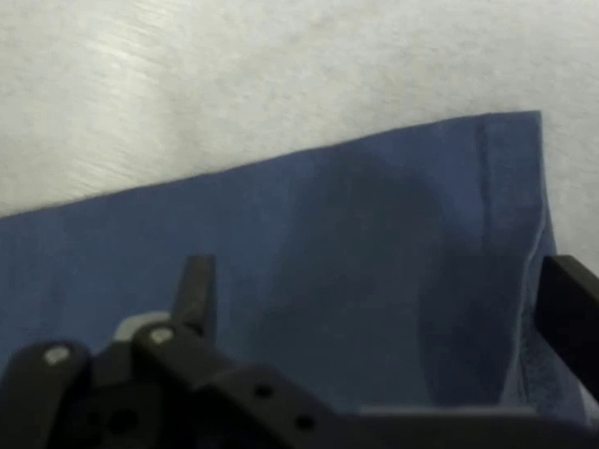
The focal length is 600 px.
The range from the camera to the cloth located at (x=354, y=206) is 19.7 cm.
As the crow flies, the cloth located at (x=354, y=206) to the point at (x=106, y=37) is 9.9 cm.
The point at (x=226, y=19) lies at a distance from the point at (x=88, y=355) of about 12.0 cm.
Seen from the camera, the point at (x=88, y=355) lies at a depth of 10.8 cm.
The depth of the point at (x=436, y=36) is 18.3 cm.
